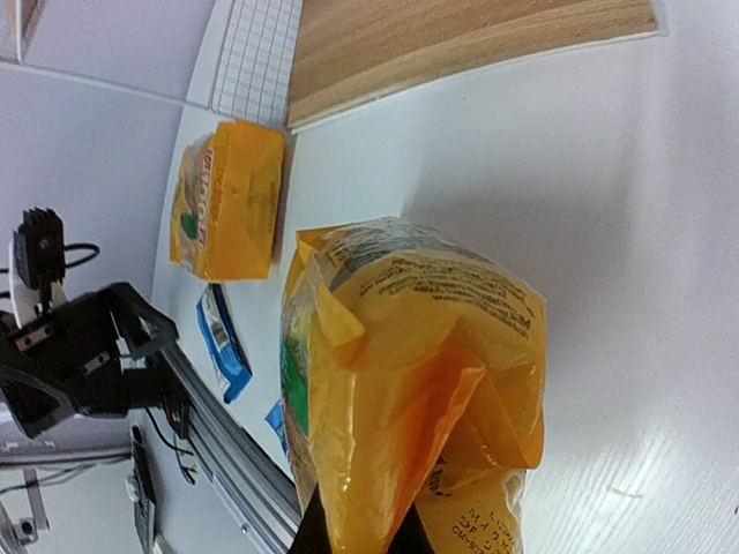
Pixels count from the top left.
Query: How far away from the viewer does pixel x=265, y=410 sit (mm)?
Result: Pixel x=265, y=410 sits about 353 mm away.
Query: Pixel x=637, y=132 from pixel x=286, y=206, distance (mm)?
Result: About 273 mm, straight-line.
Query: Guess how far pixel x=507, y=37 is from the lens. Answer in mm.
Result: 176 mm.
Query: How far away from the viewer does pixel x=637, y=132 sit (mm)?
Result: It's about 141 mm away.
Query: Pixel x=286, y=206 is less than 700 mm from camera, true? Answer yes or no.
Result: Yes.
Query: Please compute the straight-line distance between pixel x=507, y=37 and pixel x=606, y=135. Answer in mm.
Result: Straight line: 76 mm.
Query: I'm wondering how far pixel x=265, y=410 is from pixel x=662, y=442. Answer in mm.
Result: My estimate is 320 mm.
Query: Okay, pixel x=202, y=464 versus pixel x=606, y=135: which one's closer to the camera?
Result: I'd say pixel x=606, y=135.
